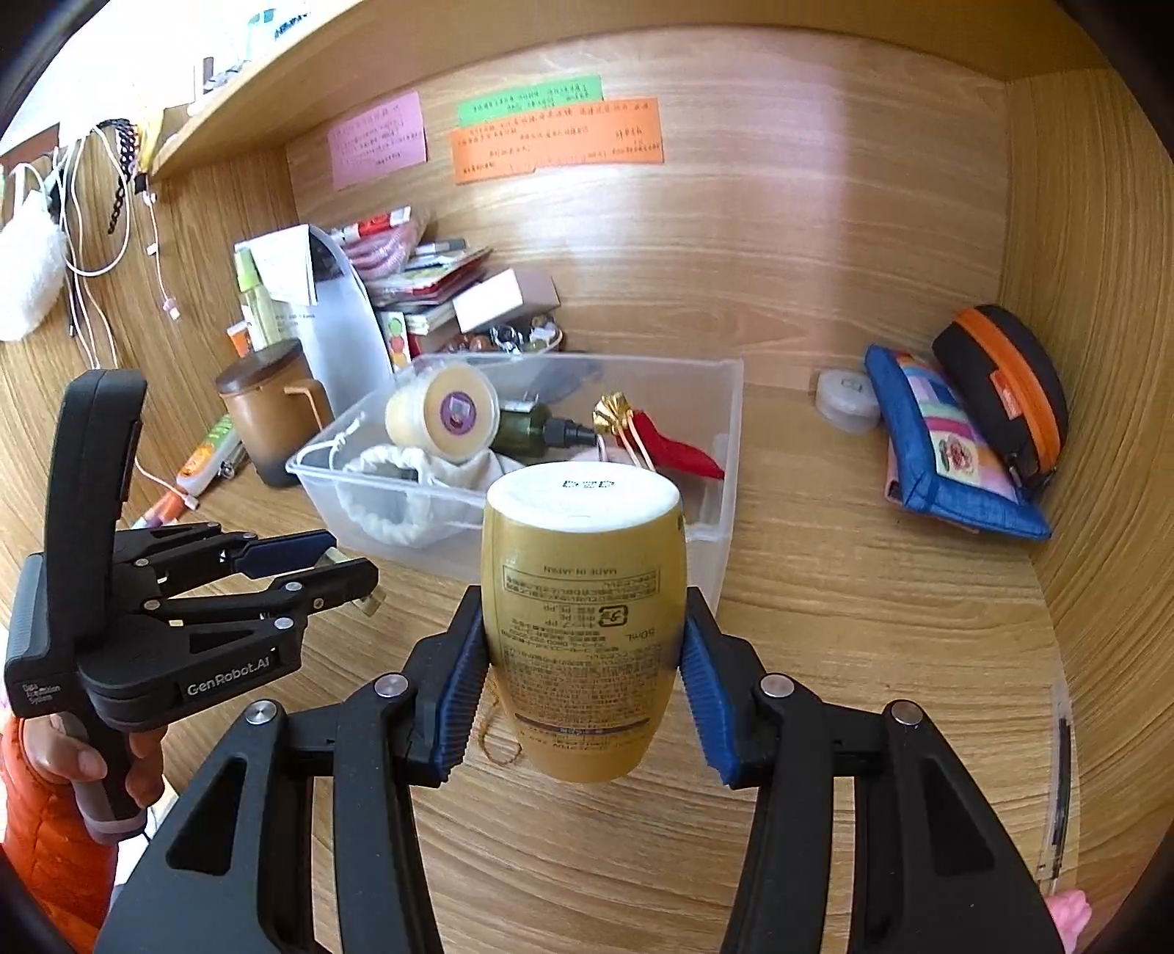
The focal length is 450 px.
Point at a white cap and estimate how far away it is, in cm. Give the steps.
Position in the image: (583, 495)
Edges: (486, 496), (679, 496)
Apparent size = 679 - 486 = 193 px
True size ≈ 4.1 cm
Depth = focal length · true size / apparent size = 450 · 4.1 / 193 = 9.6 cm
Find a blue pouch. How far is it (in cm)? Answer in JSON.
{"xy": [947, 456], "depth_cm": 20.7}
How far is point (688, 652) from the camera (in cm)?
9.8
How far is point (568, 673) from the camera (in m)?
0.09
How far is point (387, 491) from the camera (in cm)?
21.7
